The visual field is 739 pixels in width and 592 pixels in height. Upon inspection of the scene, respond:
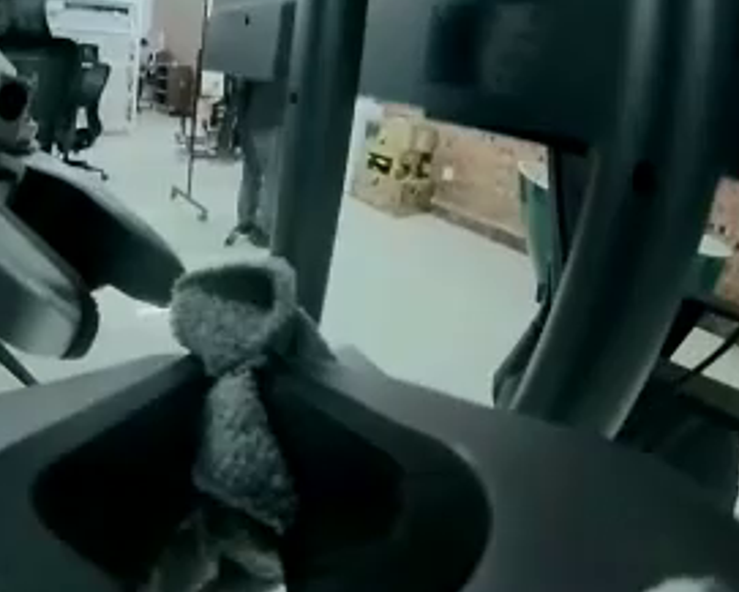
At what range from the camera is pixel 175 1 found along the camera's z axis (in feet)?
13.077

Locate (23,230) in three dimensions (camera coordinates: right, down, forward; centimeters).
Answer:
(-10.5, -1.3, 9.8)

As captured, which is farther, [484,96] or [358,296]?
[358,296]

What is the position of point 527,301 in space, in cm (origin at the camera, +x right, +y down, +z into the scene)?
(89.8, 5.6, 248.8)

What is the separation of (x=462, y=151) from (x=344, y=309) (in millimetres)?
1952

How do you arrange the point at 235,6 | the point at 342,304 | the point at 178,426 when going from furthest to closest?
the point at 342,304, the point at 235,6, the point at 178,426

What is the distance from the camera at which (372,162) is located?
3.516 metres

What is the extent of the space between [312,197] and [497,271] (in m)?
2.663

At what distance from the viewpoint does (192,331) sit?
0.100m

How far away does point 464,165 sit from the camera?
337.5cm

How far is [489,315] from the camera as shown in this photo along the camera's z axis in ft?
7.582

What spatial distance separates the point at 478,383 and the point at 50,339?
1.841 m

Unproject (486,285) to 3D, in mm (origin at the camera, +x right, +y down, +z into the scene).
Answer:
(697, -49, 2604)

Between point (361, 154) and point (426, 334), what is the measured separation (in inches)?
81.11

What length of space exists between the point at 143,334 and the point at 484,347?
4.916ft

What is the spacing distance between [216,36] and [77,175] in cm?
51.7

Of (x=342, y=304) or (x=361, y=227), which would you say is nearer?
(x=342, y=304)

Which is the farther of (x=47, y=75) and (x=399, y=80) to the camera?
(x=47, y=75)

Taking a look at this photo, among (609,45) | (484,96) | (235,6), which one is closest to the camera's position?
(609,45)

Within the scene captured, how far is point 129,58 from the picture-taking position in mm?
3984

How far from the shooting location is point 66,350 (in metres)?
0.095

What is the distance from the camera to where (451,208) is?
139.92 inches

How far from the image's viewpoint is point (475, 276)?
270.2 centimetres
